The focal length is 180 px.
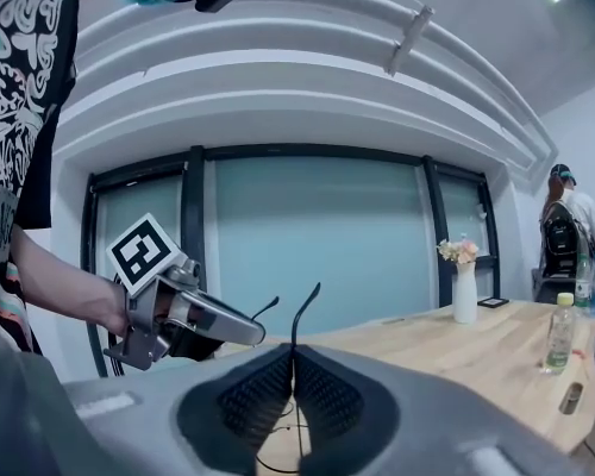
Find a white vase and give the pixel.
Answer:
(465, 293)

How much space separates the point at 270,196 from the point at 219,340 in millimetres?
957

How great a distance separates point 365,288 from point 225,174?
3.652 ft

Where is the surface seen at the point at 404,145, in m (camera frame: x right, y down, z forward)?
(0.740, -0.660, 1.121)

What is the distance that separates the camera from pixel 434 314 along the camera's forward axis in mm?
618

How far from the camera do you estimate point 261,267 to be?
985 mm

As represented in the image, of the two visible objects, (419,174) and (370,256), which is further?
(419,174)

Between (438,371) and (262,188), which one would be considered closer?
(438,371)

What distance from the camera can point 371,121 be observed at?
0.923 m

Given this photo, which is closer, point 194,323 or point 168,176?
point 194,323

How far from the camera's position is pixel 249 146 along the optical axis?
3.413 ft

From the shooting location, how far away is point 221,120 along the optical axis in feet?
2.705

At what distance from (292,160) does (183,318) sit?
3.699 feet

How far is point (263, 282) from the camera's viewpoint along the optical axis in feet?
3.190

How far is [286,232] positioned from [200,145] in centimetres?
74.6

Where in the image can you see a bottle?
[558,333]

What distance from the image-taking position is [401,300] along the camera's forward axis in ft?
3.527

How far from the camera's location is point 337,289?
3.359ft

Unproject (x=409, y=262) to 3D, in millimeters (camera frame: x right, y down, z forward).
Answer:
(776, 151, 1127)
